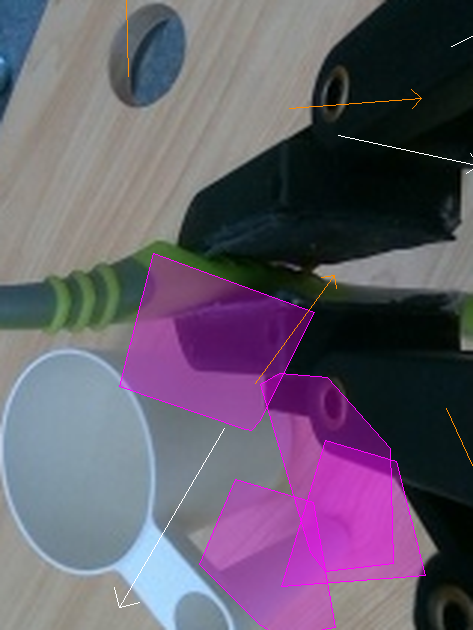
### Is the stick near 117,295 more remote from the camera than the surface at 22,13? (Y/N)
N.

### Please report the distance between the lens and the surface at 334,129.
It's about 0.074 metres away.

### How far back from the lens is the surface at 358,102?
That's 0.070 metres.

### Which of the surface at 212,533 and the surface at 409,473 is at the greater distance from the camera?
The surface at 212,533 is further away.

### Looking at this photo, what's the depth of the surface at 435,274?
Around 0.247 metres.

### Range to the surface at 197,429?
It's about 0.213 metres away.

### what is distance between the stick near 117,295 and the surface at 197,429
The distance is about 0.129 metres.

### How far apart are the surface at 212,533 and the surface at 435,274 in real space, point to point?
Roughly 0.153 metres.

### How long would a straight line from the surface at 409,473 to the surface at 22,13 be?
Just about 1.359 metres.

